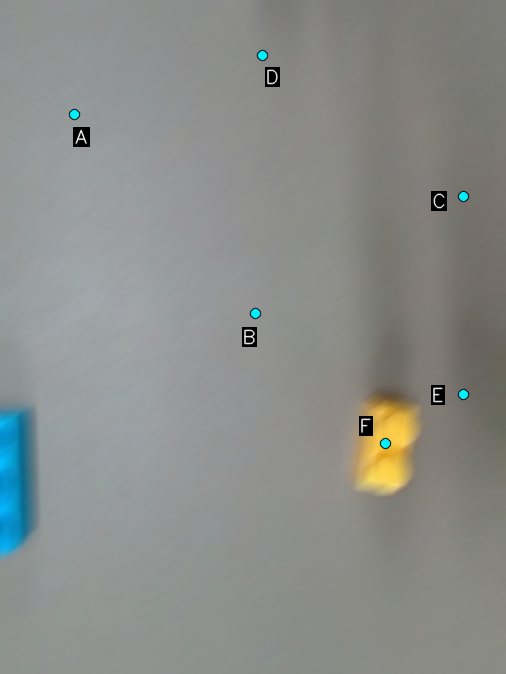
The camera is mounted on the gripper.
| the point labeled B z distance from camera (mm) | 553 |
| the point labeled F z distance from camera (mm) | 513 |
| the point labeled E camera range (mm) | 565 |
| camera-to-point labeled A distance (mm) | 537 |
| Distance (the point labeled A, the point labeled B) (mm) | 204 |
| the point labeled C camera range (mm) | 557 |
